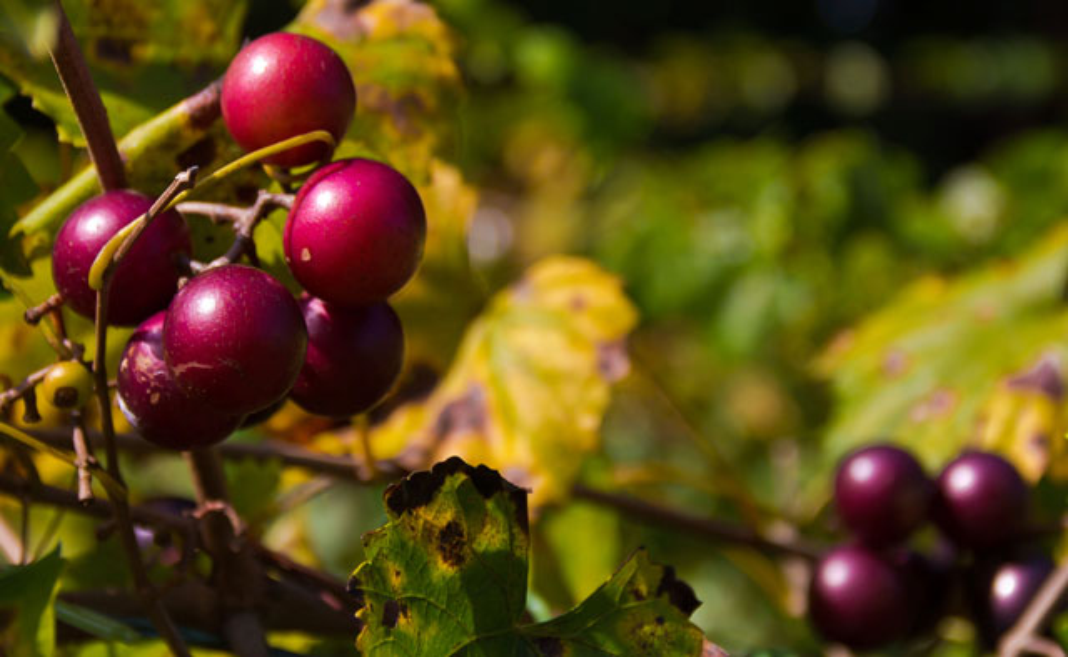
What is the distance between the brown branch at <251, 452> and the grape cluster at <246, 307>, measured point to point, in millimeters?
142 mm.

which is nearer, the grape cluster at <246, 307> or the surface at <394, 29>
The grape cluster at <246, 307>.

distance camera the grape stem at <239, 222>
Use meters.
0.325 m.

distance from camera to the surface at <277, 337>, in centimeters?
30.7 cm.

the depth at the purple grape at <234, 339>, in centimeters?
30.3 cm.

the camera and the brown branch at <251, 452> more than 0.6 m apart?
No.

